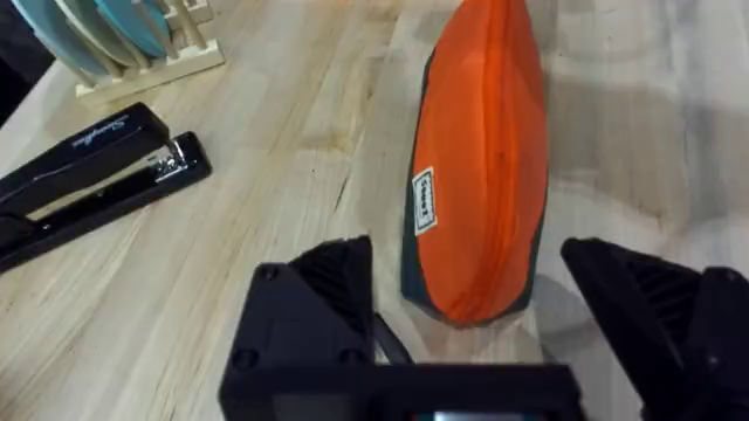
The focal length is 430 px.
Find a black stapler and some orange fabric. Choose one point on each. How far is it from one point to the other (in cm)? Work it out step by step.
Black stapler: pixel (121, 159), depth ≈ 28.4 cm
Orange fabric: pixel (482, 123), depth ≈ 21.7 cm
Gap across the image ≈ 22.4 cm
Depth gap = 28.4 − 21.7 = 6.7 cm
Total distance = √(gap across the image² + depth gap²) = √(22.4² + 6.7²) = 23.4 cm
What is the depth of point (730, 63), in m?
0.329
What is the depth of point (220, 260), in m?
0.293
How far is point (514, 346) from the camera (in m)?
0.247
